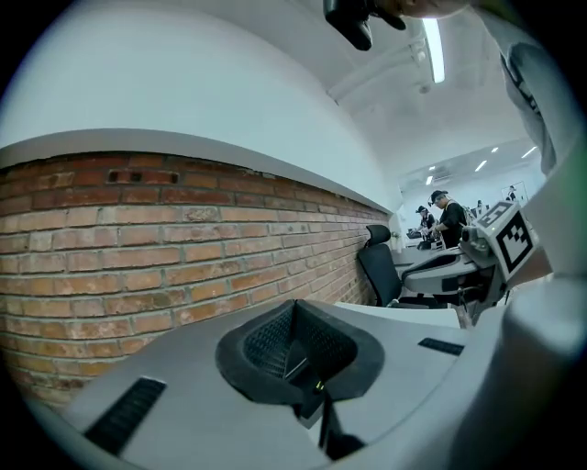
[INFO] more remote of the spot at pixel [400, 124] and the spot at pixel [231, 173]: the spot at pixel [400, 124]
[INFO] the spot at pixel [408, 218] depth estimate: 151 inches
[INFO] deeper object, the spot at pixel [253, 255] vs the spot at pixel [377, 211]: the spot at pixel [377, 211]
[INFO] the spot at pixel [352, 279] behind the spot at pixel [230, 139] (depth): 27 inches
